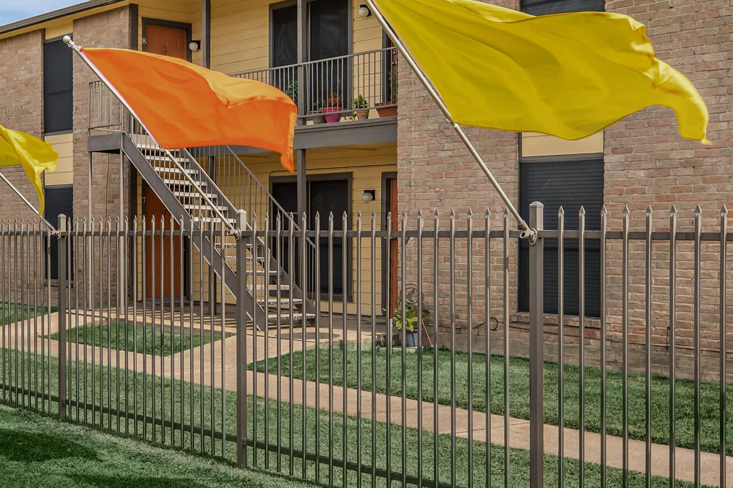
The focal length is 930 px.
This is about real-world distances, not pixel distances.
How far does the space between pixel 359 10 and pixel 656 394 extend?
30.1ft

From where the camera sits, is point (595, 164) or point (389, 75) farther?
point (389, 75)

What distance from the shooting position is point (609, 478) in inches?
275

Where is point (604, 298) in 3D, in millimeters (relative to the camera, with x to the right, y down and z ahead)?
(1228, 279, 5000)

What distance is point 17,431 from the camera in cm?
825

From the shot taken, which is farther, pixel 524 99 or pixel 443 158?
pixel 443 158

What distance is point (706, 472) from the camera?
7.04 meters

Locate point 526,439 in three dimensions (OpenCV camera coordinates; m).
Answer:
(1.33, 1.64, 8.08)

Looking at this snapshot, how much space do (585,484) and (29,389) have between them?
18.0ft

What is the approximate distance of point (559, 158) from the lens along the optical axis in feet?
41.8

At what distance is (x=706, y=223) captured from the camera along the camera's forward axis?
11.5m

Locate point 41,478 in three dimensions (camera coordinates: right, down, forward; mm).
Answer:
(-2381, 1725, 6674)

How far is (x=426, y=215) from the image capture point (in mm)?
13662

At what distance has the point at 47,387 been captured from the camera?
8797 millimetres

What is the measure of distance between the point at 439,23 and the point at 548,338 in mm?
7866

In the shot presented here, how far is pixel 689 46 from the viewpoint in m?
11.4

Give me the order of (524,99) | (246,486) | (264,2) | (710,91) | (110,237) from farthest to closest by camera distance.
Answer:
(264,2) > (710,91) > (110,237) > (246,486) > (524,99)

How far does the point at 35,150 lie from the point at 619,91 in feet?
20.6

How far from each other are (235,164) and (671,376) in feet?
48.5

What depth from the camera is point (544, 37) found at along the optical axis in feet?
15.6

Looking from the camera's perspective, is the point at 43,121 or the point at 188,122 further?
the point at 43,121

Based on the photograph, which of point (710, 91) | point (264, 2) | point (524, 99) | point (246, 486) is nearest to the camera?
point (524, 99)

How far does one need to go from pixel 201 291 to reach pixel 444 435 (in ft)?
7.89
